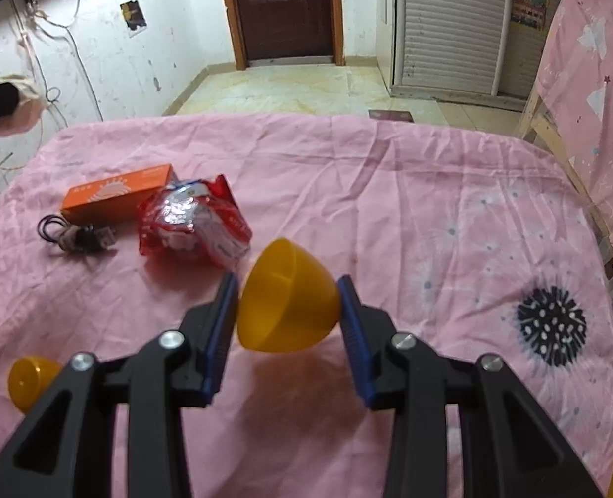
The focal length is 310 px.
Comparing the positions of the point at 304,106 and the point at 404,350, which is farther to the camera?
the point at 304,106

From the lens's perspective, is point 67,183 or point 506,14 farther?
point 506,14

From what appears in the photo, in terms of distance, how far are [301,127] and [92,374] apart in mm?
213

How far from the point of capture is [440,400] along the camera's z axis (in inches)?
2.35

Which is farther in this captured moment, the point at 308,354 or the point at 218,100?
the point at 218,100

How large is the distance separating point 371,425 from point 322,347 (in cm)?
4.2

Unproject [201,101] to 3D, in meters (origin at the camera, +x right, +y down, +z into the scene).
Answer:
(-0.756, -1.055, 1.914)

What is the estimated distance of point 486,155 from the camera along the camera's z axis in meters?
0.19

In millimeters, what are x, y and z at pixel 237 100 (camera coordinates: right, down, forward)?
(-461, -999, 1851)

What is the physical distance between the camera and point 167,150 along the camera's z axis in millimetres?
230

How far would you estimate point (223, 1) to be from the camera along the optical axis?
172.5 cm

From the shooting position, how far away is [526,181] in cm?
17.9

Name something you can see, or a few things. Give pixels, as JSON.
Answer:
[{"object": "cable", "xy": [75, 237]}]

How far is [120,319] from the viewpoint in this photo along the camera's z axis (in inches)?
5.57

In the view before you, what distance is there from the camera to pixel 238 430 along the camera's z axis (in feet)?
0.36

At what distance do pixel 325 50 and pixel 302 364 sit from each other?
2600 mm

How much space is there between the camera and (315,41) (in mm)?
2055

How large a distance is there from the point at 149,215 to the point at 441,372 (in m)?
0.15
